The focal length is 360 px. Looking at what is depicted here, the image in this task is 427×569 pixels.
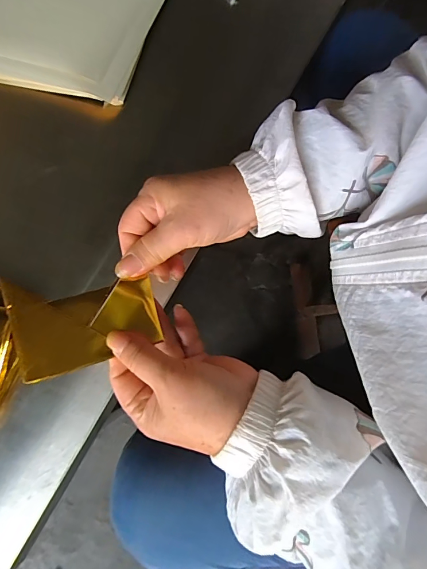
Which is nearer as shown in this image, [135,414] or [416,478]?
[416,478]

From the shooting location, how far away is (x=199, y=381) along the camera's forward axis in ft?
0.76

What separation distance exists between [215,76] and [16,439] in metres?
0.42

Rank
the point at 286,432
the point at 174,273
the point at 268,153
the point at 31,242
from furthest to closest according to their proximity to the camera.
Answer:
the point at 31,242 > the point at 174,273 > the point at 268,153 > the point at 286,432

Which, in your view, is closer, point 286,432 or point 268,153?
point 286,432

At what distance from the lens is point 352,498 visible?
0.22 meters

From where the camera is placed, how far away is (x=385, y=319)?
216 mm

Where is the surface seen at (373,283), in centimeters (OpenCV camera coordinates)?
(9.9, -0.2, 22.6)

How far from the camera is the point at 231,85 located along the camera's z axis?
1.319ft

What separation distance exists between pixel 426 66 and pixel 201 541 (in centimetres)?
40.9

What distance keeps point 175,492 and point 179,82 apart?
0.42m

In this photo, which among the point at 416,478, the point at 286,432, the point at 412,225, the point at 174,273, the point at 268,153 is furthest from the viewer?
the point at 174,273

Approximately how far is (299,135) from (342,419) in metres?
0.18

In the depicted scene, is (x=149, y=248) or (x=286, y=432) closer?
(x=286, y=432)

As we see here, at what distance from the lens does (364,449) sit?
0.718 feet

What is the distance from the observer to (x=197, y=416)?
228 millimetres

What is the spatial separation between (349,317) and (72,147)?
0.31 metres

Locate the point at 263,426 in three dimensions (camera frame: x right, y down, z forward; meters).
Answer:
(0.030, 0.081, 0.226)

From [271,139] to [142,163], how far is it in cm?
18.7

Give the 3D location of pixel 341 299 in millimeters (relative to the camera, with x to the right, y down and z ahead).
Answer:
(91, 9, 261)

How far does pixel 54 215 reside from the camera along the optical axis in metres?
0.36

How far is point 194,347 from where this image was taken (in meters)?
0.29

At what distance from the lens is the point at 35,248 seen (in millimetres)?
348
